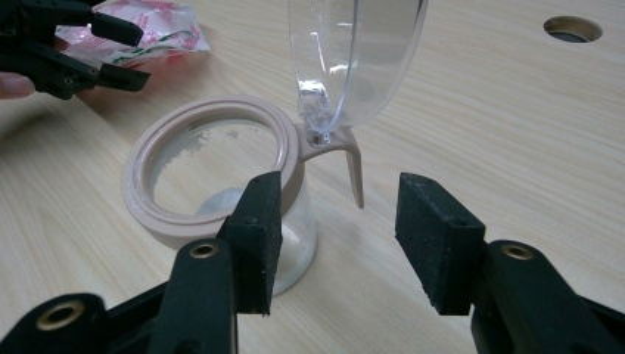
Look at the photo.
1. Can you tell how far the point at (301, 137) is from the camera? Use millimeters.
146 mm
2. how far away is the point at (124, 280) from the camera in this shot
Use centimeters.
20.7 cm
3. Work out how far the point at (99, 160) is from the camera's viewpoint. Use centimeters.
27.5 cm
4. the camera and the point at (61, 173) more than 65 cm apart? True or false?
false
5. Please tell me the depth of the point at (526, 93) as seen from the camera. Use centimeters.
27.1 cm
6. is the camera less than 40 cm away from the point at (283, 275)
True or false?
true
